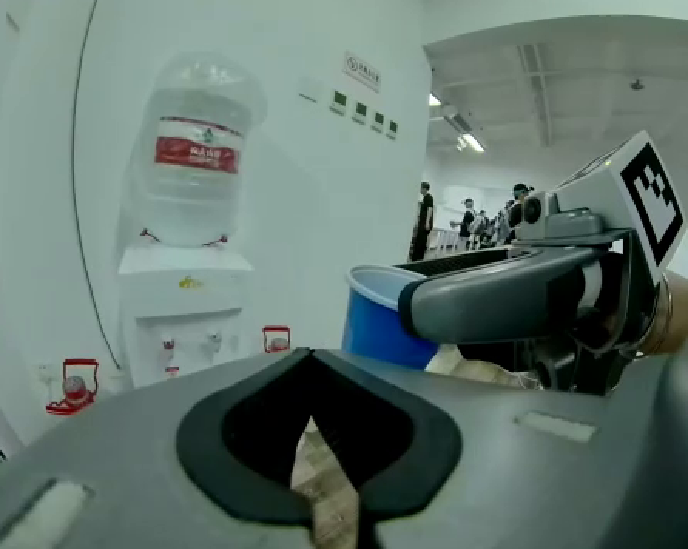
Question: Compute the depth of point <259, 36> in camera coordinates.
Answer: It's 20 in away.

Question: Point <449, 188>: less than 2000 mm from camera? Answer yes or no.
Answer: No.

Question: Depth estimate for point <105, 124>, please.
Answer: Point <105, 124> sits about 13 in away.

